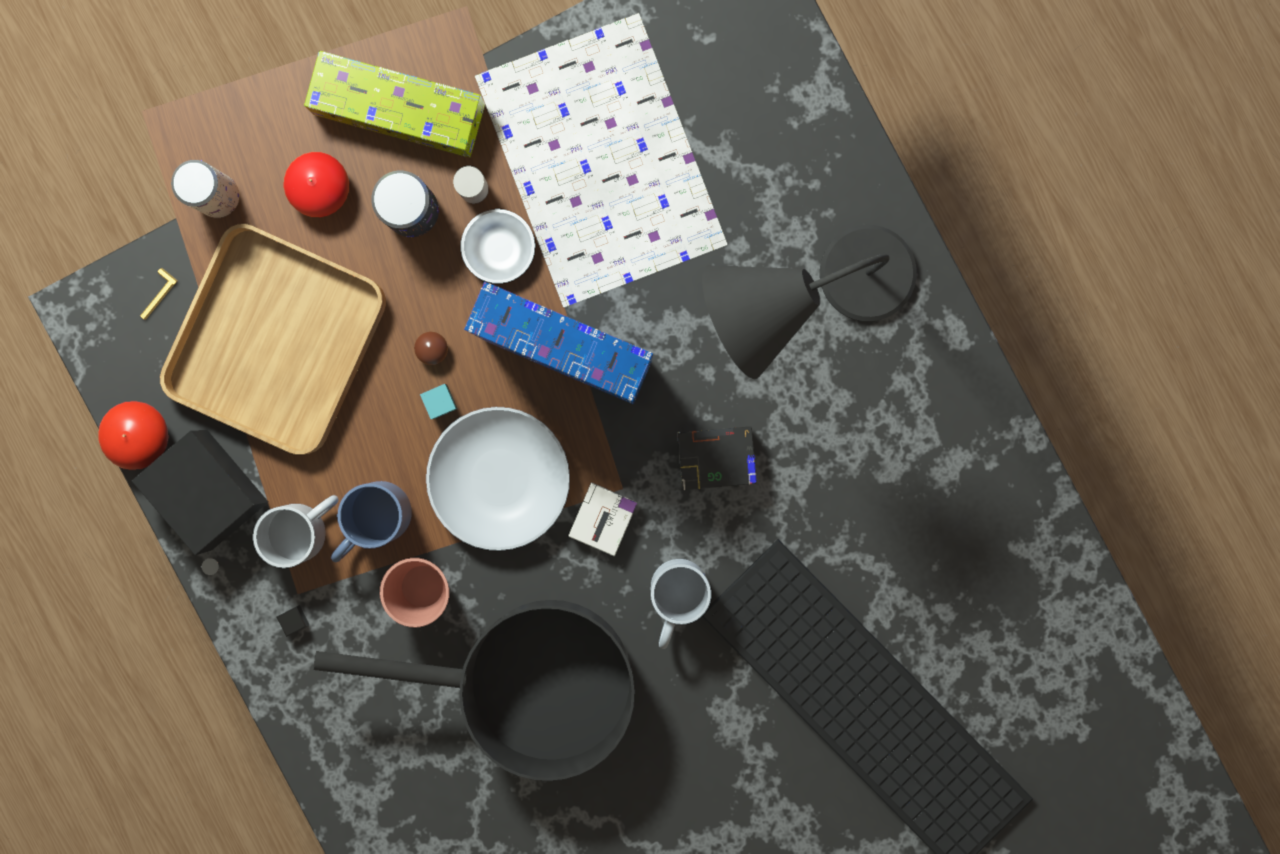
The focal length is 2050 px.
Tell me how wide the box at <603, 519> is. 0.06 meters.
From where this photo was taken, how far away is the ball at <431, 348>? 2.42 meters.
